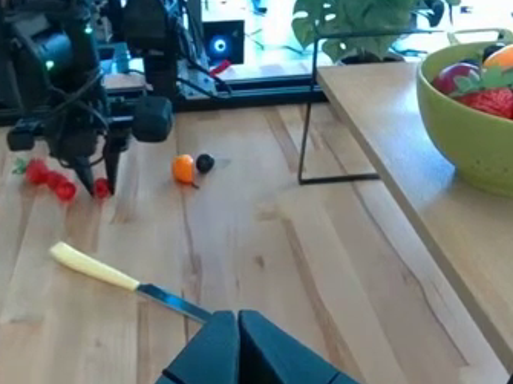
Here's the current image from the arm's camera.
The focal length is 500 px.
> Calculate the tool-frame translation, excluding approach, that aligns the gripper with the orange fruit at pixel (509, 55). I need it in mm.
186 millimetres to the right, then 64 millimetres up
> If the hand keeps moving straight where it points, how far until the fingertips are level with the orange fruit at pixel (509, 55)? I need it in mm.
240 millimetres
